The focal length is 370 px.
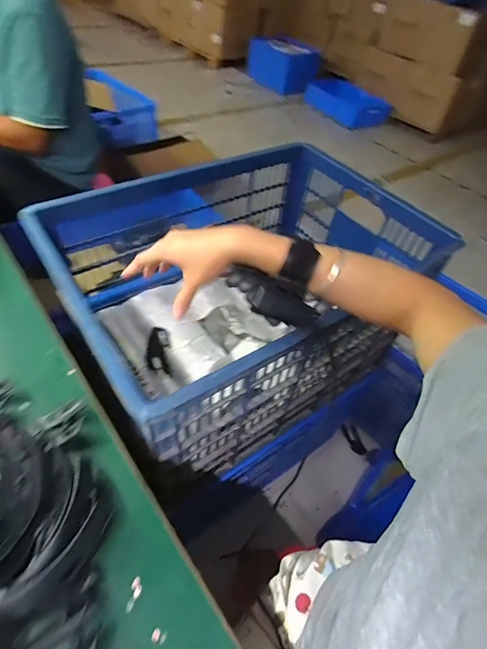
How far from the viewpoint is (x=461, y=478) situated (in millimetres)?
191

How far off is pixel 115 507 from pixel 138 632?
4.24 inches

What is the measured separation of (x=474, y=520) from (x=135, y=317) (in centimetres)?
77.0

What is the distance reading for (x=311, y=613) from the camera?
0.437 metres

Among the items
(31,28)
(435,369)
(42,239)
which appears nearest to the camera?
(435,369)

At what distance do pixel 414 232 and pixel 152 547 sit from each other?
71.9 cm

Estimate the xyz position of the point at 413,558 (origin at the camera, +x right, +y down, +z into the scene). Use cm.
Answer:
(9.8, 13.5, 21.3)

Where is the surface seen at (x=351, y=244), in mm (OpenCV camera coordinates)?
(280, -207, 956)

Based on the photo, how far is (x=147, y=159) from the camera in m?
2.012

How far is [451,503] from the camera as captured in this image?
7.63 inches

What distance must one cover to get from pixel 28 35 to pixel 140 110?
130.7 centimetres

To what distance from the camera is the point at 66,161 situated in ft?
3.569

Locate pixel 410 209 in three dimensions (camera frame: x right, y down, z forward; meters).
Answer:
(0.337, -0.232, 0.741)

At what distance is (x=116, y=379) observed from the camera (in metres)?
0.425

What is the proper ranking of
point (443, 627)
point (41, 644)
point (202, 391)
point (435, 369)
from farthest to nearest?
point (202, 391) > point (41, 644) > point (435, 369) > point (443, 627)

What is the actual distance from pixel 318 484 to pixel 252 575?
1.148 feet

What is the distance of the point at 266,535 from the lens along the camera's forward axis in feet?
3.275

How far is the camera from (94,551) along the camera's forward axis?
34.8cm

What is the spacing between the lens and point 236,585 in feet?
2.831

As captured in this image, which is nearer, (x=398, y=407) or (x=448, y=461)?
(x=448, y=461)

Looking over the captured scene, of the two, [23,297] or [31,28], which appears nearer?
[23,297]

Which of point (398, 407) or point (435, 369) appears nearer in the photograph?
point (435, 369)

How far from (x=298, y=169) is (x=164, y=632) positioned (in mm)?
883
